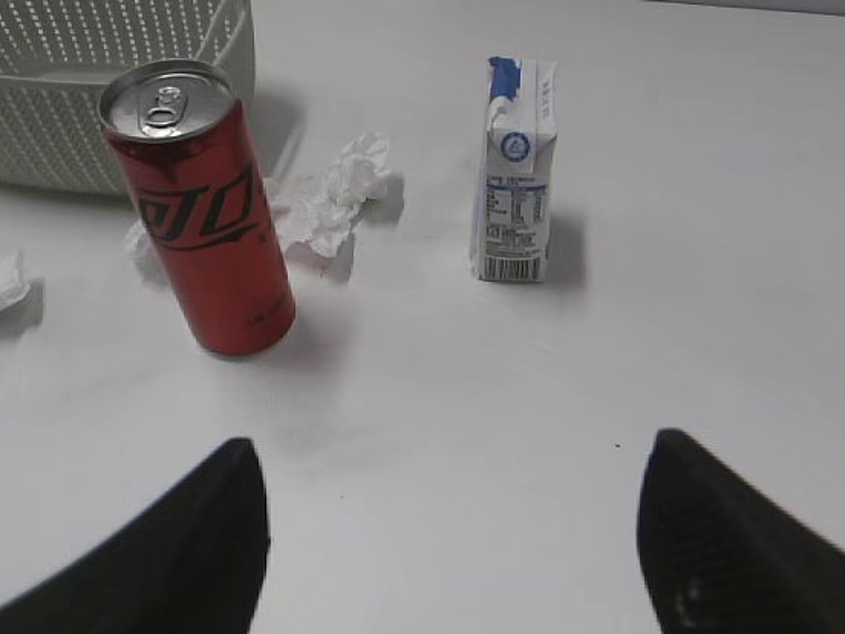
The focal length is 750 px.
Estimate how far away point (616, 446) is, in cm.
36.4
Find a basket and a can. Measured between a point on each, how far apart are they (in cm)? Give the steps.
Basket: pixel (45, 54), depth ≈ 54.7 cm
Can: pixel (175, 126), depth ≈ 29.3 cm
Difference across the image ≈ 22.8 cm
Depth difference = 54.7 - 29.3 = 25.4 cm
Total distance = sqrt(difference across the image^2 + depth difference^2) = sqrt(22.8^2 + 25.4^2) = 34.1 cm
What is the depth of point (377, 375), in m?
0.388
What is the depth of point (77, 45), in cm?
54.7
